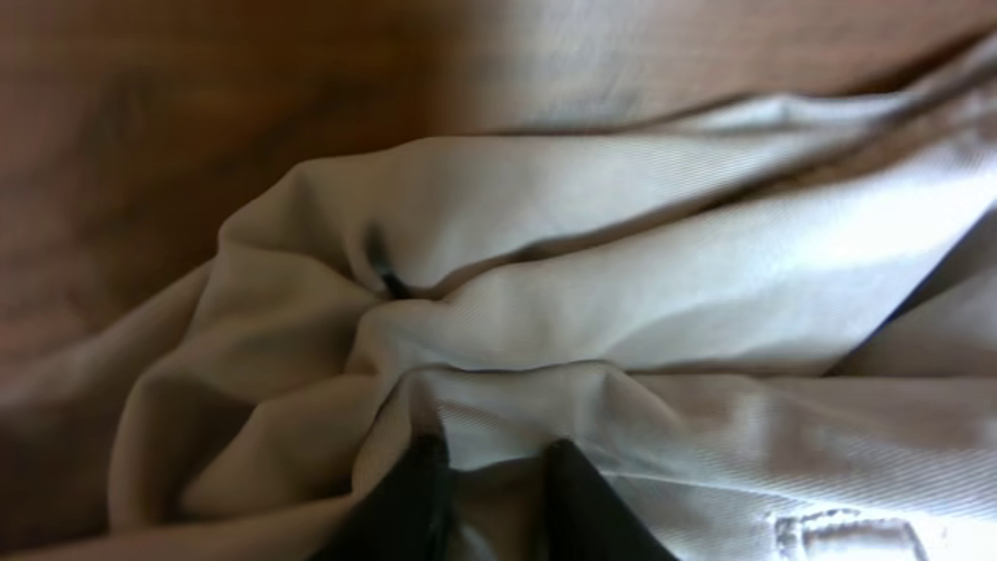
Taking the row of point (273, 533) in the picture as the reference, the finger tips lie above it.
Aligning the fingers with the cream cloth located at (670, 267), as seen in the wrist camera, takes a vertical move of 1.3 in up.
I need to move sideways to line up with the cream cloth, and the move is 1.3 in right.
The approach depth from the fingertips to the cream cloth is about 0.5 in.
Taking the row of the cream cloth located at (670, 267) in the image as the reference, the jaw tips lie below it.
